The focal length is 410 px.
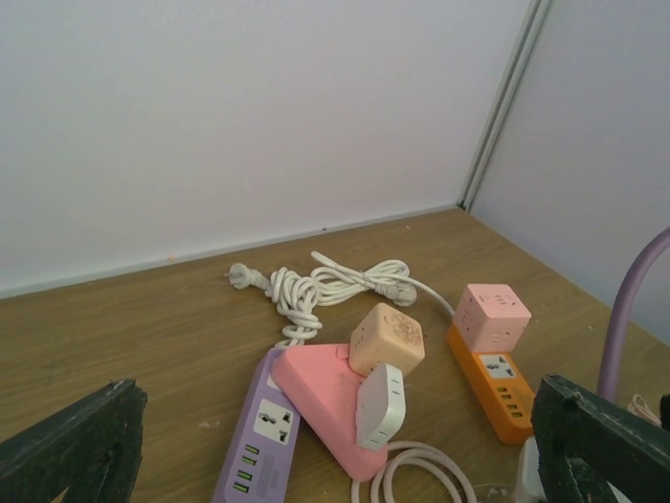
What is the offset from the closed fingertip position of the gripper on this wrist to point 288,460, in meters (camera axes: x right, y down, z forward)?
(-0.039, 0.139, 0.251)

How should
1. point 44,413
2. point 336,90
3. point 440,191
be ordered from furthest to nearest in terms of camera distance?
1. point 440,191
2. point 336,90
3. point 44,413

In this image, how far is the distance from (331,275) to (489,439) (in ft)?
0.902

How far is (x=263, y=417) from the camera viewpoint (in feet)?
1.196

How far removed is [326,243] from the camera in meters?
0.687

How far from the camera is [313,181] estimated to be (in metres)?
0.676

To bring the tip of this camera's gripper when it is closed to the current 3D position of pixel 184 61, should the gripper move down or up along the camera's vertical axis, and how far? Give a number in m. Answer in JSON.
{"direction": "up", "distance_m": 0.257}

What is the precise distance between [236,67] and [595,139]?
60.4 cm

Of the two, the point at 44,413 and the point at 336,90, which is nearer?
the point at 44,413

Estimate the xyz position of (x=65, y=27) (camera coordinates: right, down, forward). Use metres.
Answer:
(-0.260, -0.221, 0.394)

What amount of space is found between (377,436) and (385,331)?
9.9cm

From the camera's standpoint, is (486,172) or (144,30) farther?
(486,172)

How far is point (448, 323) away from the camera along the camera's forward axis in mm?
571

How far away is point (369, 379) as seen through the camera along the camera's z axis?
1.233 feet

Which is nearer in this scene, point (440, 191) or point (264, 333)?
point (264, 333)

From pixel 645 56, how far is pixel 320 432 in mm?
716

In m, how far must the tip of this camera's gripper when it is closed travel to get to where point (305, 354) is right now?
0.308

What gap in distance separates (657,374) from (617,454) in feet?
2.125

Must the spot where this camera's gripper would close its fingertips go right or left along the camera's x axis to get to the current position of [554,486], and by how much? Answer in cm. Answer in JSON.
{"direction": "right", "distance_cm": 4.5}

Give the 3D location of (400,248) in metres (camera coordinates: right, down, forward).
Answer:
(0.116, -0.012, 0.711)

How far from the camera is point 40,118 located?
423 mm

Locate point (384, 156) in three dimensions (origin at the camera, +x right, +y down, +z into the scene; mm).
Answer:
(91, -177, 733)

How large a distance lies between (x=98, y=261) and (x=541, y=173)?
0.776 meters

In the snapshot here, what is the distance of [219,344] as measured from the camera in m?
0.475

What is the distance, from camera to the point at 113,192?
508 mm

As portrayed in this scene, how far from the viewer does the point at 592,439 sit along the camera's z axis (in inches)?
2.80

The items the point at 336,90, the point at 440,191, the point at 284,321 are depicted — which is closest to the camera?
the point at 284,321
